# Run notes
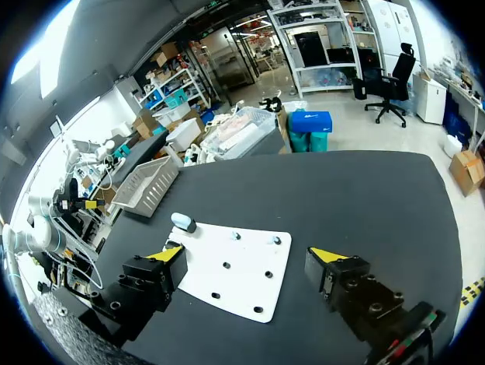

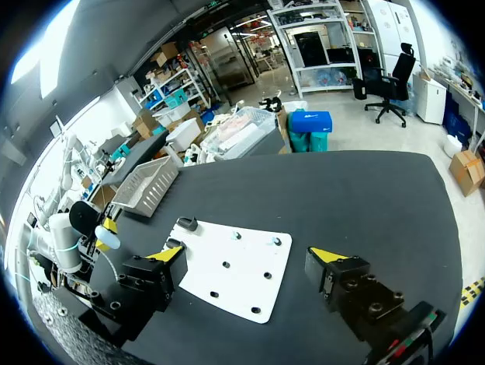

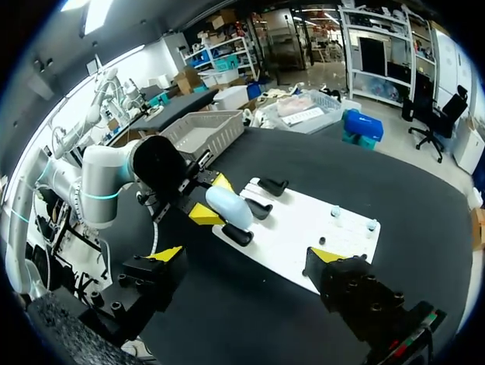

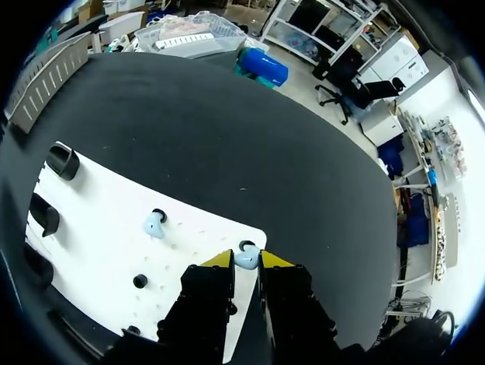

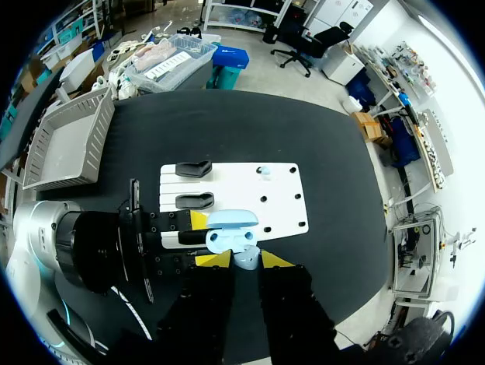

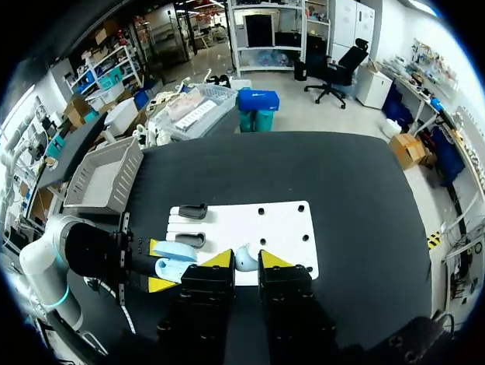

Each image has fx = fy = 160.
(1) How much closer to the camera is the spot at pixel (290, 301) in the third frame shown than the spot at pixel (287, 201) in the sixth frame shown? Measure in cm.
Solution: 13.9 centimetres
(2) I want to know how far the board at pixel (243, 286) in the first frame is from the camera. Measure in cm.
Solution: Roughly 22.9 centimetres
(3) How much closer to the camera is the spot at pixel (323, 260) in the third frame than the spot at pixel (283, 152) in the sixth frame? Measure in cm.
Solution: 33.2 centimetres
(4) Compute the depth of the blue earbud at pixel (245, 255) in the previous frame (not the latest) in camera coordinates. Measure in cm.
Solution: Roughly 11.2 centimetres
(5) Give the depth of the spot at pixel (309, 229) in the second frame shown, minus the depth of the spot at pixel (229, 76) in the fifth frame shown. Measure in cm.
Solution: -84.3 centimetres
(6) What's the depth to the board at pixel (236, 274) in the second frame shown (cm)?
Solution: Roughly 25.0 centimetres
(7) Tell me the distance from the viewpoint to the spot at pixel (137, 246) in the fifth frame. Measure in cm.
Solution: Roughly 13.0 centimetres
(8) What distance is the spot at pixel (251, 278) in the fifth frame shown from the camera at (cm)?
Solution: Roughly 27.9 centimetres
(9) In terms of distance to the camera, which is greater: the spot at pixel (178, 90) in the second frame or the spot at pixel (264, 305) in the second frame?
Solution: The spot at pixel (178, 90) in the second frame
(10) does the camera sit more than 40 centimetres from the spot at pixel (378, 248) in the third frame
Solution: No
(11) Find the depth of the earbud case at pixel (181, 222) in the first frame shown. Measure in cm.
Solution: Roughly 33.2 centimetres
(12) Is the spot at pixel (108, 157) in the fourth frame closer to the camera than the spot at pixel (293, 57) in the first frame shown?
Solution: Yes
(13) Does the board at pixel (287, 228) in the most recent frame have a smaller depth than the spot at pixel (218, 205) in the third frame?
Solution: No
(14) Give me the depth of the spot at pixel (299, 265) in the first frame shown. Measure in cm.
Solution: Roughly 22.7 centimetres
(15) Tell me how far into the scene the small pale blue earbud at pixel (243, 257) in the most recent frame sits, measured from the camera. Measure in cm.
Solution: Roughly 11.2 centimetres
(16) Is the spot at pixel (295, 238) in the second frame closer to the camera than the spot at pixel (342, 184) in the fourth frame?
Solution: No
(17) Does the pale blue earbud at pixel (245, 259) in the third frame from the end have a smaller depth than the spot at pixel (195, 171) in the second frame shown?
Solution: Yes
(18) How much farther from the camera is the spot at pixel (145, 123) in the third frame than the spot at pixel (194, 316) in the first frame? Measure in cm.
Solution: 121.2 centimetres
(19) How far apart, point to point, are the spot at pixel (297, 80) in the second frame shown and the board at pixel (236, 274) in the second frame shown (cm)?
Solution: Roughly 311.6 centimetres
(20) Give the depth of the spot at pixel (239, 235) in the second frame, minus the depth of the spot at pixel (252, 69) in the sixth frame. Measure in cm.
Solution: -218.5 centimetres
